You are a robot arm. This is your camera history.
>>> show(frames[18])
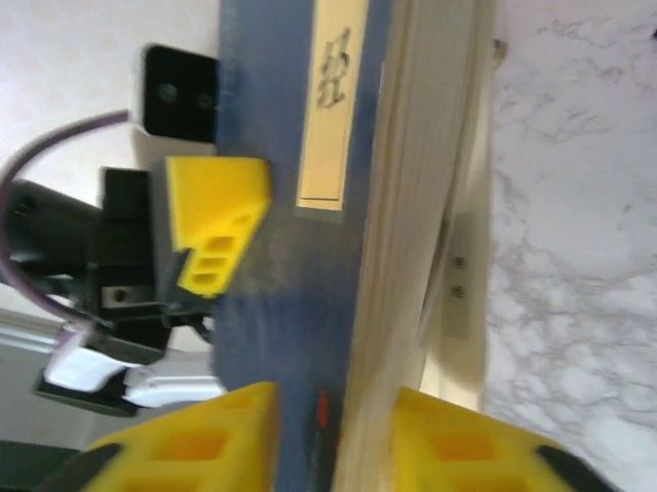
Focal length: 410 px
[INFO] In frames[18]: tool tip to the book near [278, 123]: 8.0 centimetres
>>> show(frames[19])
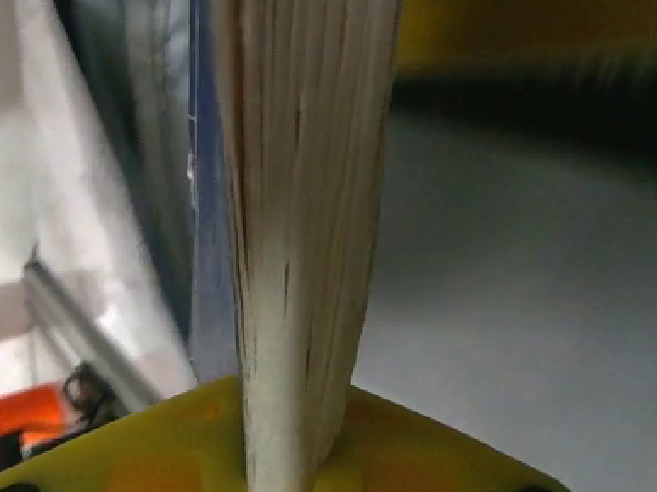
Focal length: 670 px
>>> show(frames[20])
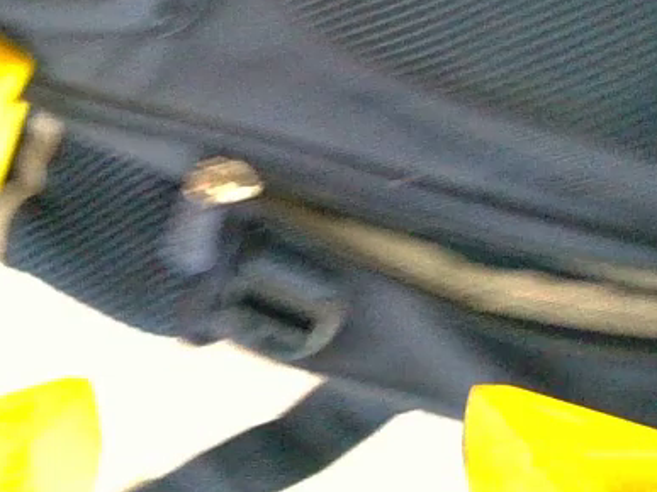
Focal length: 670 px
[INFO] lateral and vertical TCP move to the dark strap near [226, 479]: Left 1.9 centimetres, down 12.1 centimetres
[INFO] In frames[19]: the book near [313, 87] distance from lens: 5.7 centimetres
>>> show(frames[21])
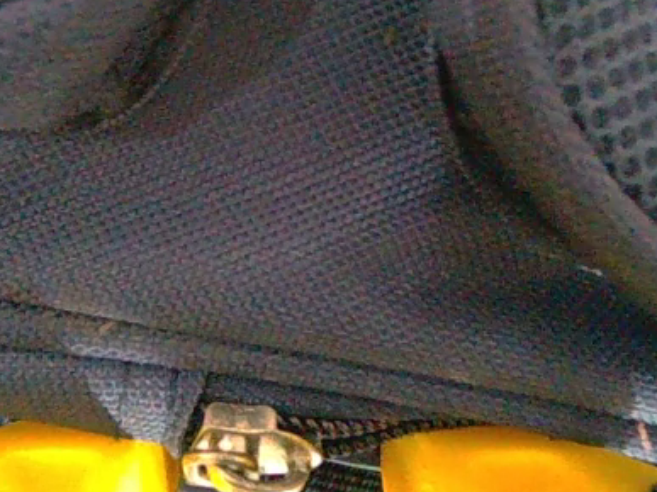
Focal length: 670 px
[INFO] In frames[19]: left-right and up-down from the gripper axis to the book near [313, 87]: Right 0.3 centimetres, up 5.3 centimetres
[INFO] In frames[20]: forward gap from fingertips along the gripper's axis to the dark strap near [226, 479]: 9.0 centimetres
